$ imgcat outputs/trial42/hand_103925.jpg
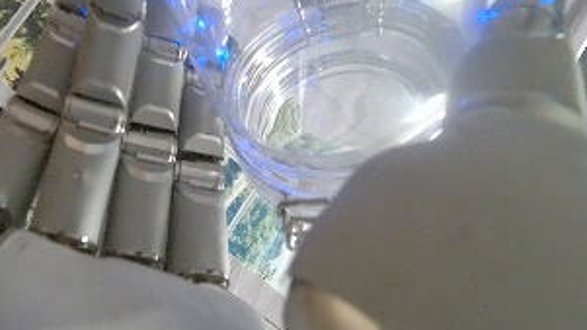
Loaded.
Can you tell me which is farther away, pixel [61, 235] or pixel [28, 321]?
I'd go with pixel [61, 235].
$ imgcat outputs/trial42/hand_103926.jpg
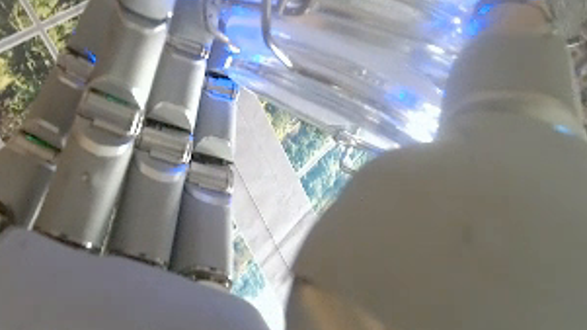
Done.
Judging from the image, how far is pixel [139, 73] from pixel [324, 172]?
Looks like 767 mm.
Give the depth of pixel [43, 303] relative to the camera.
It's 58 mm away.
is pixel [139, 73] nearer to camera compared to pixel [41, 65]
Yep.
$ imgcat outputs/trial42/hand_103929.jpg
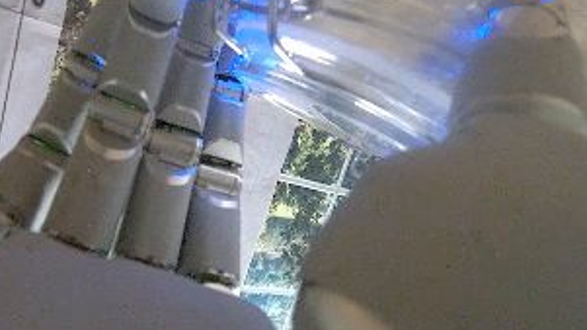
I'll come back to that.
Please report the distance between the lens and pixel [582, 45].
Around 476 mm.
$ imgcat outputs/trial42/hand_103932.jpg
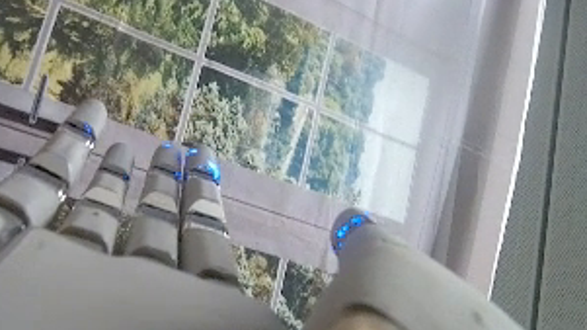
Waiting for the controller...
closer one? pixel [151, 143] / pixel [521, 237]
I'd say pixel [151, 143].
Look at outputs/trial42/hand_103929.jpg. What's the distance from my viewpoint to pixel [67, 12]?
Somewhere near 492 mm.
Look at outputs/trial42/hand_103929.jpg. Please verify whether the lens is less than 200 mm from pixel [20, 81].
Nope.
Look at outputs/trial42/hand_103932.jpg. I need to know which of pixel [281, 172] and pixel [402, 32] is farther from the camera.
It's pixel [402, 32].
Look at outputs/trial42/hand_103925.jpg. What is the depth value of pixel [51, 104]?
Approximately 92 mm.
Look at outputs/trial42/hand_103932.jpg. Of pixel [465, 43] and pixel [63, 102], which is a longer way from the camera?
Farther: pixel [465, 43]
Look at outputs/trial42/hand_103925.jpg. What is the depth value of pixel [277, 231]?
Roughly 714 mm from the viewpoint.
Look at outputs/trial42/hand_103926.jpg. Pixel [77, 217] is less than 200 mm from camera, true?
Yep.
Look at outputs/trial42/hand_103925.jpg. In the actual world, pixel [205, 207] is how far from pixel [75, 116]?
~38 mm
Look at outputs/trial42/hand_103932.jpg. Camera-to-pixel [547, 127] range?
Roughly 1527 mm from the viewpoint.
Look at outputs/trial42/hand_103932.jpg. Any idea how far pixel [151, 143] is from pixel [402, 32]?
I get 473 mm.
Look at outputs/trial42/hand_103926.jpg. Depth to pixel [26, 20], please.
Approximately 521 mm.
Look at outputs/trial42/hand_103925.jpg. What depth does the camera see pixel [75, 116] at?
The camera is 90 mm from pixel [75, 116].
